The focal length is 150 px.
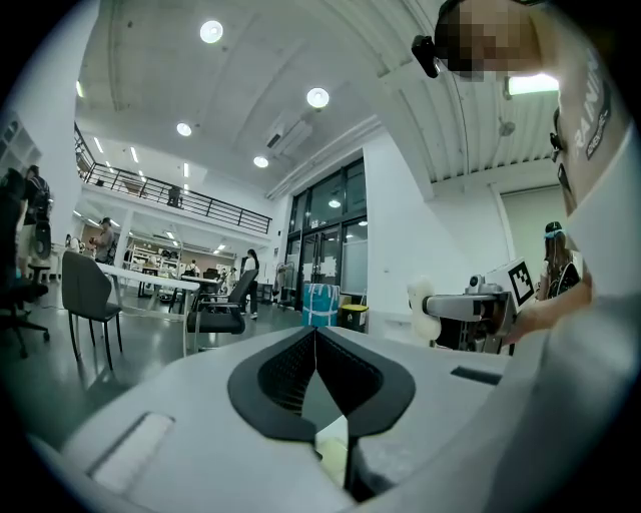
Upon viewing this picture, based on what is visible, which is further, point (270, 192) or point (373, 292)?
point (270, 192)

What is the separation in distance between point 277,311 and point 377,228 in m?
3.495

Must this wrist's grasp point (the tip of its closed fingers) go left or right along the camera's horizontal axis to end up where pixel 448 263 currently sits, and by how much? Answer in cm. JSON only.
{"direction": "right", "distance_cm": 197.2}

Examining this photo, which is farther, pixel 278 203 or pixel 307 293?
pixel 278 203

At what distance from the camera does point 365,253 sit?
340.7cm

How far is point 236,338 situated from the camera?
1.884 metres

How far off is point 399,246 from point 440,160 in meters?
1.537

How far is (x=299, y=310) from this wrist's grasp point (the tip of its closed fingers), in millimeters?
4889

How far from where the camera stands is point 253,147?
15.518 ft

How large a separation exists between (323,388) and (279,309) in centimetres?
379.9

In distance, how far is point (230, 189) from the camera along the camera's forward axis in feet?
18.038

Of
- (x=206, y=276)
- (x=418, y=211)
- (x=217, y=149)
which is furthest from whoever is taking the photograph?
(x=217, y=149)

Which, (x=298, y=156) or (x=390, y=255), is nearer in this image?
(x=390, y=255)

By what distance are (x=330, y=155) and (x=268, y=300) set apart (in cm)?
540.0

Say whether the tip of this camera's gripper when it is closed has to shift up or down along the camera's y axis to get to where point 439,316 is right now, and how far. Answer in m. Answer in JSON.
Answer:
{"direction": "down", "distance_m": 0.029}

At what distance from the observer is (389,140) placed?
2.959 m

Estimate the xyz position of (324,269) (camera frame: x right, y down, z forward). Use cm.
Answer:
(17.6, 44.8, 424.1)

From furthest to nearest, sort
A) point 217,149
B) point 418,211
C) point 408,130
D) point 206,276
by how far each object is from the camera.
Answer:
point 217,149, point 206,276, point 418,211, point 408,130

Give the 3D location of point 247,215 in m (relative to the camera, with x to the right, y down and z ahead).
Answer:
(-2.880, -1.541, 5.834)

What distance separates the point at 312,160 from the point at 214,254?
672.5 centimetres

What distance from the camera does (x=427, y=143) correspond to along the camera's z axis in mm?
1417

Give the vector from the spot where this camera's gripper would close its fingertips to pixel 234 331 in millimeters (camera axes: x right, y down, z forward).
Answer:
(-724, 622, 1020)

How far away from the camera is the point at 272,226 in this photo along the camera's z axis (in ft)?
20.804

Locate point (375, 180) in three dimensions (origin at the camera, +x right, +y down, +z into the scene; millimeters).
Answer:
(1283, -1623, 3083)

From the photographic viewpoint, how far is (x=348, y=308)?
256.4 cm

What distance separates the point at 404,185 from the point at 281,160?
469.5 centimetres

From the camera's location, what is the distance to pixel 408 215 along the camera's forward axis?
2455 mm
